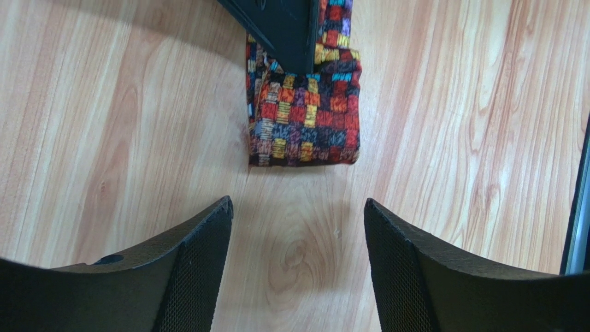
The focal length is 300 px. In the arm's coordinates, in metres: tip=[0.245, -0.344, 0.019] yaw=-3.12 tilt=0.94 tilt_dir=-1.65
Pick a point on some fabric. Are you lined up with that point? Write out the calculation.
Fabric: at (302, 105)
Going straight down, the gripper lands at: (295, 205)
Error right in the picture: about -0.002 m
Error up in the picture: about 0.045 m
Picture right, in the arm's axes = (cos(yaw), sin(yaw)) = (cos(-3.12), sin(-3.12)) = (-1.000, -0.022)
Picture up, in the arm's axes = (-sin(yaw), cos(yaw)) = (0.022, -1.000)
Move = error right * picture right + error up * picture up = -0.002 * (-1.000, -0.022) + 0.045 * (0.022, -1.000) = (0.003, -0.045) m
Target = tip + move = (0.245, -0.344) + (0.003, -0.045) = (0.248, -0.389) m
Length of the move = sqrt(0.003^2 + (-0.045)^2) = 0.045 m
Lined up (within 0.02 m)? 0.045 >= 0.02, so no
